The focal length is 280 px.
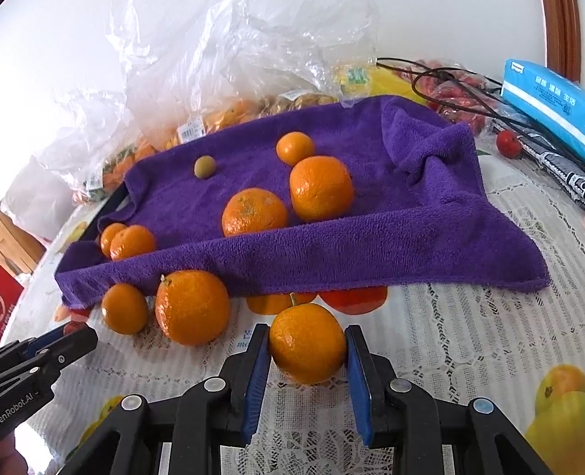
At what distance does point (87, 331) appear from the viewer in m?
0.150

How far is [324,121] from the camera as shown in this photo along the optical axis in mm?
281

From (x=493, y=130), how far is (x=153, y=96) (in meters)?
0.398

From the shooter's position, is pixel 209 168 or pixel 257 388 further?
pixel 209 168

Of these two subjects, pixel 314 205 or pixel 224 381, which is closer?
pixel 224 381

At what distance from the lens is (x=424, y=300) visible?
12.9 cm

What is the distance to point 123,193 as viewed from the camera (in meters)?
0.302

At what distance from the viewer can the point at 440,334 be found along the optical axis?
0.113 meters

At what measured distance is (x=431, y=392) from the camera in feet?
0.310

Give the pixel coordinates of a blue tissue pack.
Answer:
[565,113]

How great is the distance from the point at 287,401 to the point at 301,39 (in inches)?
10.59

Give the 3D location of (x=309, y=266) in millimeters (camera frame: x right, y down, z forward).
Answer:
(9, 15, 141)

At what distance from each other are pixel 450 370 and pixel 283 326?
0.077 metres

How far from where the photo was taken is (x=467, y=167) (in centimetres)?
15.6

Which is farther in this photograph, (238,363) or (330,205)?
(330,205)

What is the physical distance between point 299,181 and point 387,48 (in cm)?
36.7

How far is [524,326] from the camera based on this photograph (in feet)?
0.321

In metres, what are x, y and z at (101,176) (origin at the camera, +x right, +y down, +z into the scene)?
(-0.304, -0.103, 0.362)
